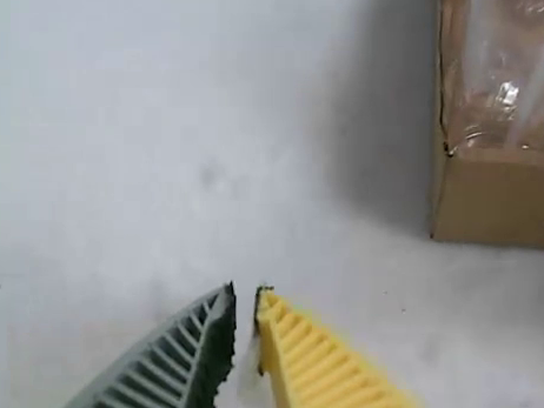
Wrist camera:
depth of the box at x=533, y=189 - 14.5 centimetres
camera depth of the point at x=83, y=380 - 18.3 centimetres
the point at x=66, y=361 z distance from camera - 18.8 centimetres
the point at x=58, y=37 distance to camera - 28.6 centimetres
the point at x=495, y=287 ↔ the point at x=66, y=361 distance - 14.9 centimetres
camera depth of the point at x=164, y=2 - 28.3 centimetres
closest to lens, the point at x=516, y=265 or the point at x=178, y=109 - the point at x=516, y=265
